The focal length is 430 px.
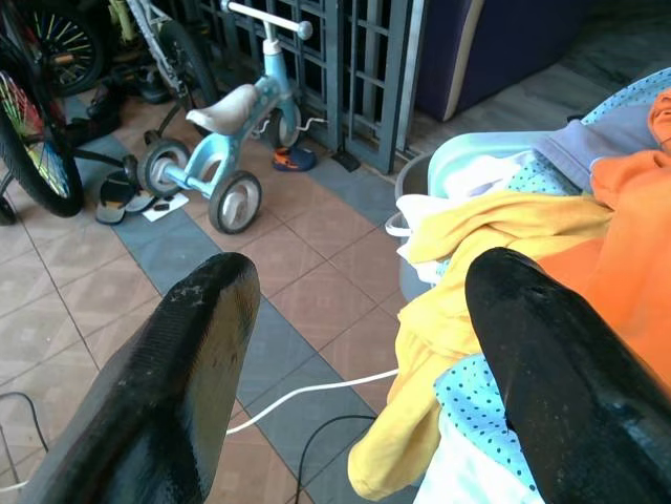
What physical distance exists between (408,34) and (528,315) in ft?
3.543

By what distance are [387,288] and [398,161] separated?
0.458 meters

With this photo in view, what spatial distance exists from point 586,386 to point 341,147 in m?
1.312

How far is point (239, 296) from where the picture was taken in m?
0.087

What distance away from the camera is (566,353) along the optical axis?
0.064m

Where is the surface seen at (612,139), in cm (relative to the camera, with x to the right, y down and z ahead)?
(17.7, -7.3, 27.3)

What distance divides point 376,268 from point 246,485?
1.804 ft

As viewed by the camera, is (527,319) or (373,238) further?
(373,238)

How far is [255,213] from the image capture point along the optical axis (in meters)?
1.146

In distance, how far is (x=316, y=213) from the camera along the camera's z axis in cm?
118.6

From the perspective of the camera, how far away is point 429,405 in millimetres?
254

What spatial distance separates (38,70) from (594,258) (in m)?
1.431

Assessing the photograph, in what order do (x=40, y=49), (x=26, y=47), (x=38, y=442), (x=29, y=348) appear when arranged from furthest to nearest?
(x=40, y=49), (x=26, y=47), (x=29, y=348), (x=38, y=442)

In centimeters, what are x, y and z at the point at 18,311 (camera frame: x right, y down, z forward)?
(-75.0, 13.8, 99.1)

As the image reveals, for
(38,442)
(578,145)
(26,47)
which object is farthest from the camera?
(26,47)

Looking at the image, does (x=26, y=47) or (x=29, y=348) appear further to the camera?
(x=26, y=47)

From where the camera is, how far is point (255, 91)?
1.152 meters

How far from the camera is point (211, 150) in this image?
1.161m

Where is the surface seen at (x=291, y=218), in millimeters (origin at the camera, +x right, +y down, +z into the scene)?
(-128, -91, 1174)

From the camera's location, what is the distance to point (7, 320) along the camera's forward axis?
0.977 m

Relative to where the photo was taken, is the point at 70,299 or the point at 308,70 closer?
the point at 70,299

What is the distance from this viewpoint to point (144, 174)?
1147 millimetres

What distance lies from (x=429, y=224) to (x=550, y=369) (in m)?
0.262
